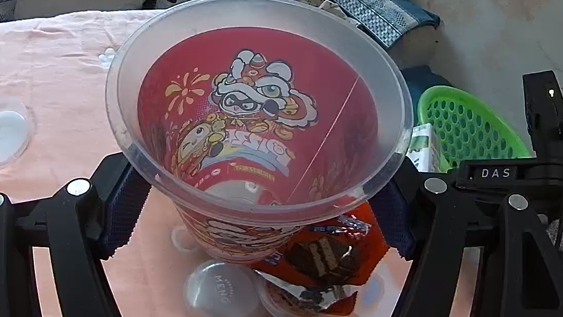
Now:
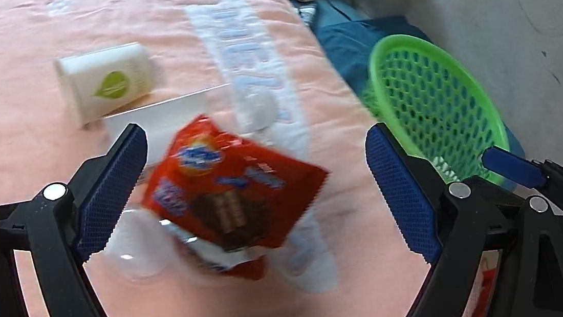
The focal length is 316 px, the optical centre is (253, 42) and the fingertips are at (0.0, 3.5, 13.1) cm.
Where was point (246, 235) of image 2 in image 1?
[338, 276]
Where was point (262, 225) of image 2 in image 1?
[352, 266]
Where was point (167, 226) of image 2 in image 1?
[263, 276]
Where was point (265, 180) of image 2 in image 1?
[353, 226]
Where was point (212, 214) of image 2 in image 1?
[307, 260]
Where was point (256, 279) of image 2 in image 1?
[345, 314]
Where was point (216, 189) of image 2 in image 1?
[309, 237]
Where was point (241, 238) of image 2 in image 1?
[333, 280]
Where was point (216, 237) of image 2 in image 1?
[309, 281]
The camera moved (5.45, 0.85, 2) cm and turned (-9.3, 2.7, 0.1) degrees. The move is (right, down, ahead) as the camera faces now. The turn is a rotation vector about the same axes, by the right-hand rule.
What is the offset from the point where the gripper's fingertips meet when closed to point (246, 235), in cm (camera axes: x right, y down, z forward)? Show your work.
Same point in image 1: (338, 276)
Lens distortion: too large to triangulate
Depth by eye ≈ 17.5 cm
Right of the camera ≈ -0.5 cm
Down from the camera ≈ 12.2 cm
Offset = (right, down, depth) − fingertips = (-0.5, 12.2, 17.5) − (0.0, 3.5, 13.1) = (-0.5, 8.7, 4.4) cm
If I closed now, would that point be between the fingertips? no
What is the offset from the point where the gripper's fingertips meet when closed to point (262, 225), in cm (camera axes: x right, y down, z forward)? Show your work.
Same point in image 1: (352, 266)
Lens distortion: too large to triangulate
Depth by eye ≈ 17.7 cm
Right of the camera ≈ 0.6 cm
Down from the camera ≈ 11.6 cm
Offset = (right, down, depth) − fingertips = (0.6, 11.6, 17.7) − (0.0, 3.5, 13.1) = (0.6, 8.1, 4.6) cm
If I closed now, would that point be between the fingertips? no
